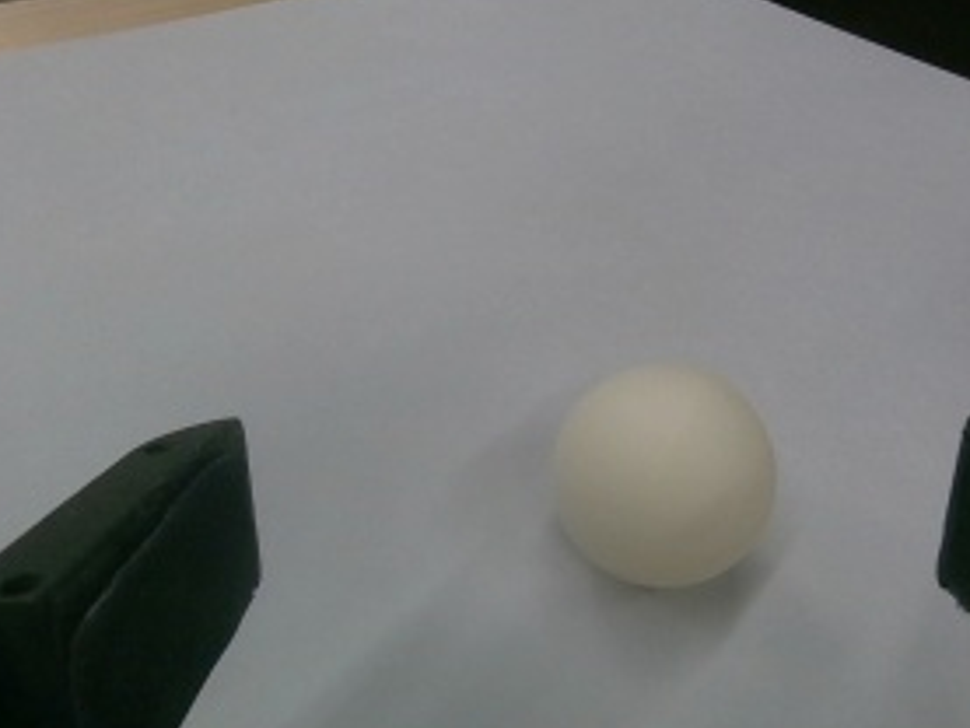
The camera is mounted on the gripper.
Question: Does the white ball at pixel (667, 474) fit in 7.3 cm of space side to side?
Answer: Yep.

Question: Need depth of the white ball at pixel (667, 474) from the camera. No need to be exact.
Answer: 12 cm from the camera.

